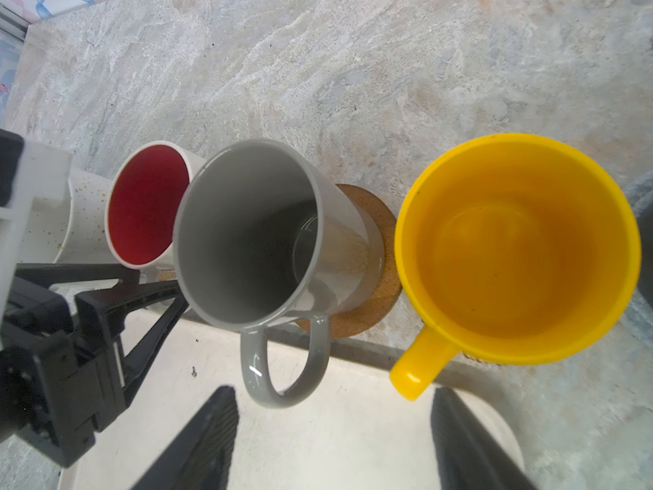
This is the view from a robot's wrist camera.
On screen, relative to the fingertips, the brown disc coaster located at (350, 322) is higher.
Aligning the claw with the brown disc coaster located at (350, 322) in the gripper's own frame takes 1.4 centimeters to the right and 8.1 centimeters down.
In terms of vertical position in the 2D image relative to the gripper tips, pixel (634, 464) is further down.
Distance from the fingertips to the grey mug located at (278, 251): 14.9 centimeters.
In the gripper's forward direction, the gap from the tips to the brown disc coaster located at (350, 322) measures 11.6 centimeters.
